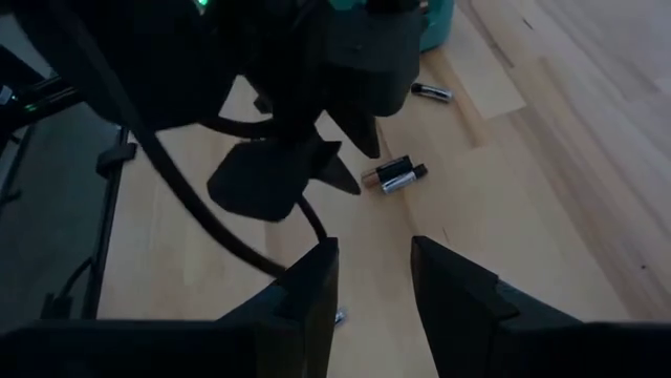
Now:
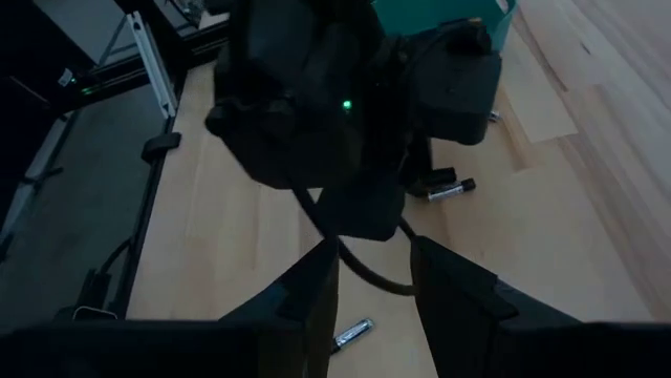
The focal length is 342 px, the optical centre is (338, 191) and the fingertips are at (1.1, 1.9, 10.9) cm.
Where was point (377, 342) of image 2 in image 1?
[352, 333]
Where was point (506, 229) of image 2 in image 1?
[465, 210]
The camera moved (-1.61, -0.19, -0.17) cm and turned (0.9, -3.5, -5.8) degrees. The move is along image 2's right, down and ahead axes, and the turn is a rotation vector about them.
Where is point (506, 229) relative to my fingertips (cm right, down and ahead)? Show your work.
Same point in image 1: (465, 210)
Lens distortion: small
Without the rotation = (465, 210) rotated by (-0.9, 3.5, 5.8) degrees = (487, 230)
Disparity in x = 487 − 506 = -19 px
Pixels from centre = 487 − 338 = 149 px
Depth = (focal length × move right − pixels from centre × move ahead) ÷ disparity = (342 × (-1.61) − 149 × (-0.17)) ÷ (-19) = (-550.62 − (-25.33)) ÷ (-19) = -525.29 ÷ (-19) = 27.6 cm
Right of the camera = (x − centre x) × depth ÷ focal length = (506 − 338) × 27.6 ÷ 342 = 13.6 cm
Down from the camera = (y − centre y) × depth ÷ focal length = (229 − 191) × 27.6 ÷ 342 = 3.1 cm
Offset = (right, down, depth) − fingertips = (13.6, 3.1, 27.6) − (1.1, 1.9, 10.9) = (12.5, 1.2, 16.7) cm
Between the fingers? no
